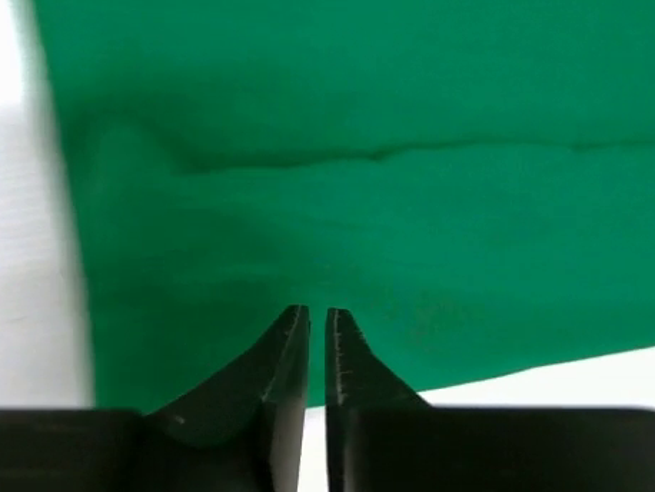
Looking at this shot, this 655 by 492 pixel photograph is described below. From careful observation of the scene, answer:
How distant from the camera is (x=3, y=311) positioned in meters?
0.178

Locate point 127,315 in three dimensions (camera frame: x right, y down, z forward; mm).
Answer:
(-68, 24, 191)

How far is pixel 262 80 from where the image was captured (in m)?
0.175

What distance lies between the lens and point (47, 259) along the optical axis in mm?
176

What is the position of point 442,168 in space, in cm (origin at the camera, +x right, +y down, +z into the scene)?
(4.2, -2.8, 20.6)

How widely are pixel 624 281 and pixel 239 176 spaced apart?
18.7cm

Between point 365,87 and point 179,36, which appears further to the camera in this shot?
point 365,87

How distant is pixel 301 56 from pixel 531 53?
0.277 feet

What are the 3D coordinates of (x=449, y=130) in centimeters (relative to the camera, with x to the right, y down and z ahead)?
(4.4, -4.1, 20.1)

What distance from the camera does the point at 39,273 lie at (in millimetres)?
177

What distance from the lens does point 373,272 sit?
21.3cm

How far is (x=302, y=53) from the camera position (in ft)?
0.575

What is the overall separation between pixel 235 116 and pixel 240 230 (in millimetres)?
38

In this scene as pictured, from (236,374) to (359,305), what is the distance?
111 millimetres

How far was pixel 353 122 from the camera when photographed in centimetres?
18.9

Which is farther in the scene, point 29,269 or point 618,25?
point 618,25

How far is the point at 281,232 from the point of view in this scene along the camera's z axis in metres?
0.196

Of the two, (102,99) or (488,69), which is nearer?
(102,99)

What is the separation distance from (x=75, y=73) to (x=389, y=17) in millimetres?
96

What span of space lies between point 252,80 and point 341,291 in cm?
8.2

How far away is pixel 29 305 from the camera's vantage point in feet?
0.590
